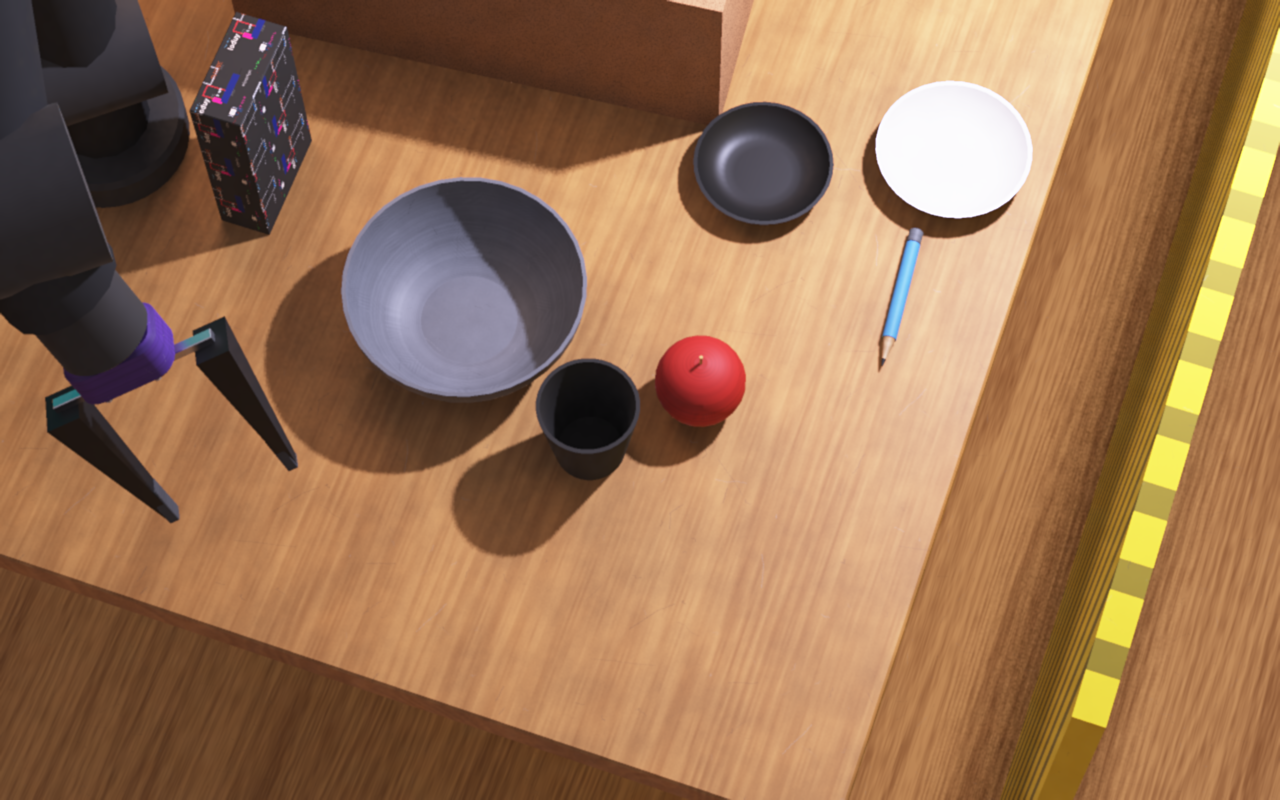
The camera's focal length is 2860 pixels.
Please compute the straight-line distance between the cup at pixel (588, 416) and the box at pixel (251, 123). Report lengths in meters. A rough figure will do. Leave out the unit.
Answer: 0.3
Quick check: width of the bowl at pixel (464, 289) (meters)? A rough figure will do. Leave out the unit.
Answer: 0.2
